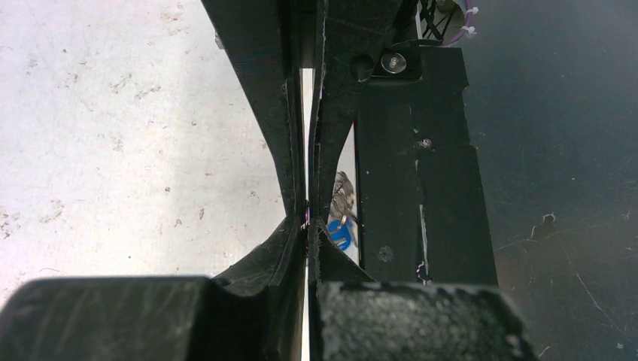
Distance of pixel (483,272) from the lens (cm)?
32.0
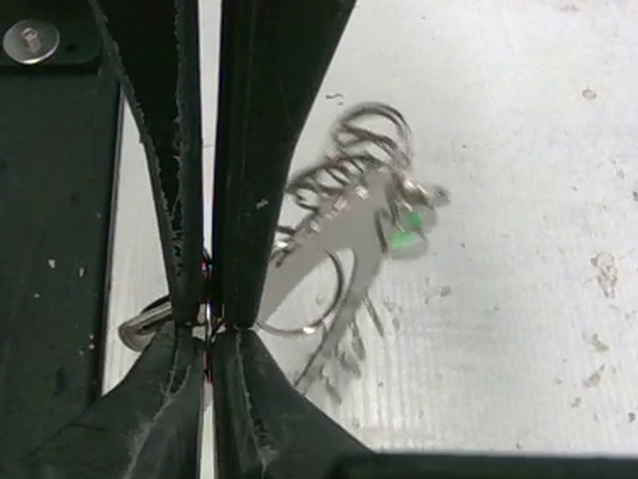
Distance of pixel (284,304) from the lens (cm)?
33.3
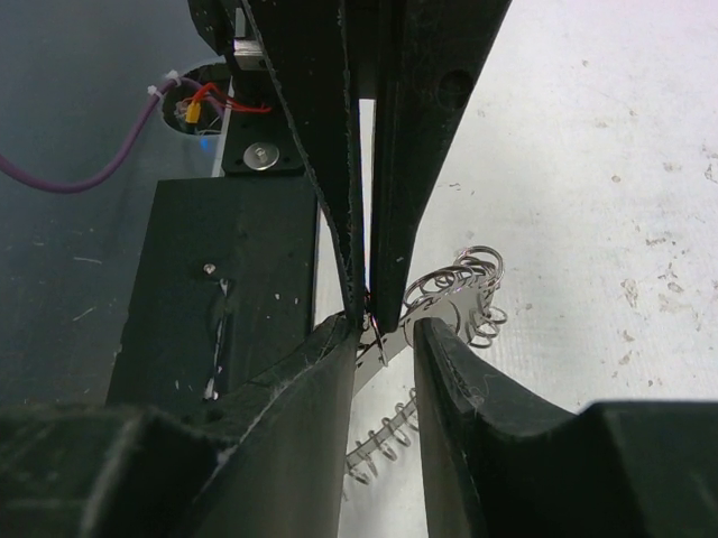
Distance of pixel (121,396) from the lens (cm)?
33.5
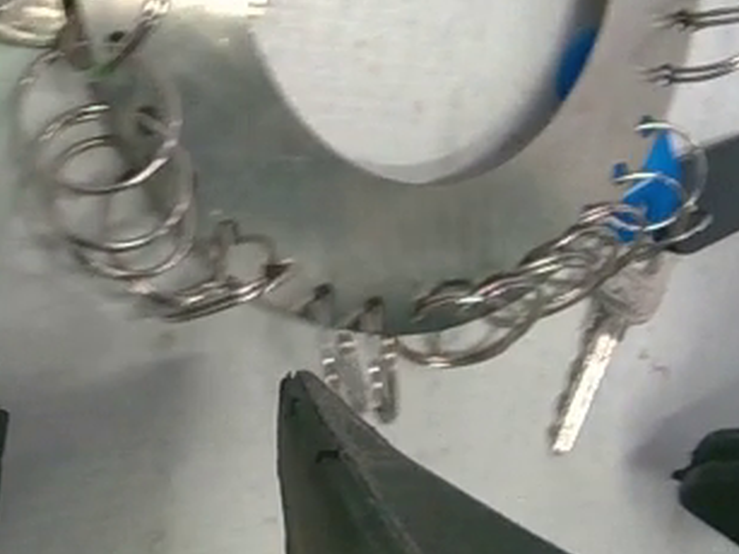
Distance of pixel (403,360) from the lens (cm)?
20.5
